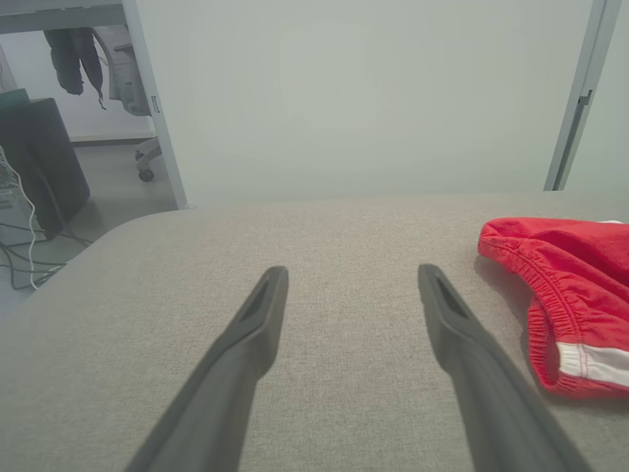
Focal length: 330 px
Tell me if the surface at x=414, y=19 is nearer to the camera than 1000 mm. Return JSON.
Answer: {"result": true}
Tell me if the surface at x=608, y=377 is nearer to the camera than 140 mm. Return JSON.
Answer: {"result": false}
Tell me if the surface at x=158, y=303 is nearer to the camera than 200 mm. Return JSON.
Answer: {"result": false}
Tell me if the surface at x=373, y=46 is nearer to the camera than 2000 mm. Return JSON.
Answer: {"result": true}
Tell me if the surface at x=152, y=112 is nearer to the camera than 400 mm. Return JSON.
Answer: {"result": false}
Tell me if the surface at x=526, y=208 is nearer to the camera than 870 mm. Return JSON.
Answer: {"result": true}
